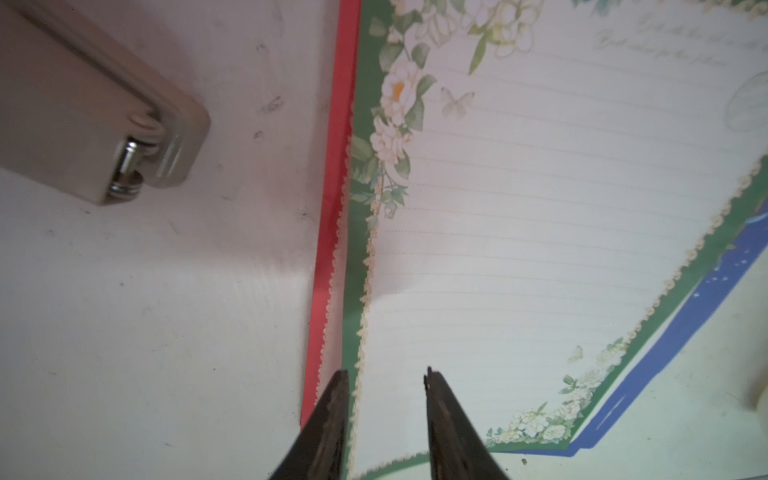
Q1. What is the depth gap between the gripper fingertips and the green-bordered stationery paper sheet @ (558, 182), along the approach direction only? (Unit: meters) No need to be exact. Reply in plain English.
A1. Only counting the approach direction, the green-bordered stationery paper sheet @ (558, 182) is forward of the fingertip plane by 0.04 m.

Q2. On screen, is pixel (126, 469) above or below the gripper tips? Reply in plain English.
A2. Pixel (126, 469) appears below the gripper tips in the frame.

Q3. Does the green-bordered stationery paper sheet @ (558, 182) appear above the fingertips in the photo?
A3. Yes.

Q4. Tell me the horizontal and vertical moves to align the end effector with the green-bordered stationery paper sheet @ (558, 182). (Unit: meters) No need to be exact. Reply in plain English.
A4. To point right at the green-bordered stationery paper sheet @ (558, 182), I need to shift 0.07 m to the right and 0.06 m up.

